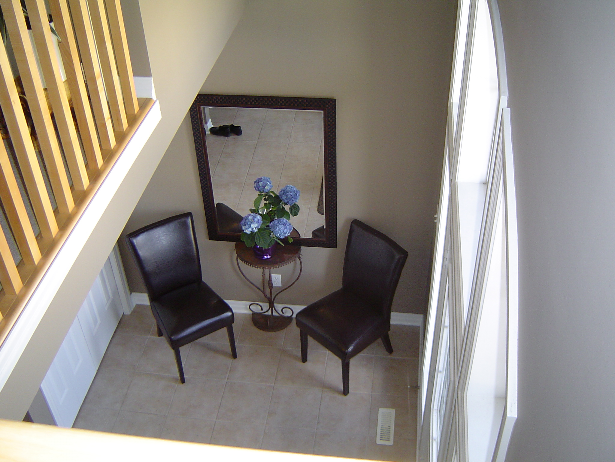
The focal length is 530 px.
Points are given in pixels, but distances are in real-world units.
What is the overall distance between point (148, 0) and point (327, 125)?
179 cm

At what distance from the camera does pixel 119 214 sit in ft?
5.13

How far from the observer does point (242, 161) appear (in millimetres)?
3613

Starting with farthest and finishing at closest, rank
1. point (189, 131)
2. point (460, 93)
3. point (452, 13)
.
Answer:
point (189, 131) > point (452, 13) > point (460, 93)

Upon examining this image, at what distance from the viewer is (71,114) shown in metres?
1.29

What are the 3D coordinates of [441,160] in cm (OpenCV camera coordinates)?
(83, -44, 331)

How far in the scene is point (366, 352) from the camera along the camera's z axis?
12.9ft

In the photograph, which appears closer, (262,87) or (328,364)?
(262,87)

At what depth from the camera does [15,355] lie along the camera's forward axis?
1.16 m

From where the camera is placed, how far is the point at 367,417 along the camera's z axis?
3.53 meters

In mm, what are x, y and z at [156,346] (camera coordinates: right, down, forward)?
(-1143, 872, 4047)

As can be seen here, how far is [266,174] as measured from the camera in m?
3.65

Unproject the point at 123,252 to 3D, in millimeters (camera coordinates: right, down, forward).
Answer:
(-1425, 164, 4141)

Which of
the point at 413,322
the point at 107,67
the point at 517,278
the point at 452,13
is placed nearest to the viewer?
the point at 517,278

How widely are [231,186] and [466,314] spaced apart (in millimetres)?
2370

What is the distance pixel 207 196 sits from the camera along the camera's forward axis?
12.2 feet

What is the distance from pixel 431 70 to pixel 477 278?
203cm

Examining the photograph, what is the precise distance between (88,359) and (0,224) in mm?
2879

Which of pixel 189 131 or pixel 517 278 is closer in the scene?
pixel 517 278

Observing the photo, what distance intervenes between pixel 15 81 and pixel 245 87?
1596 millimetres

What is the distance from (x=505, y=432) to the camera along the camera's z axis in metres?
0.92

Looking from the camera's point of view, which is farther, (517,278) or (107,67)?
(107,67)

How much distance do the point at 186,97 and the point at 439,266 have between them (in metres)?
1.59
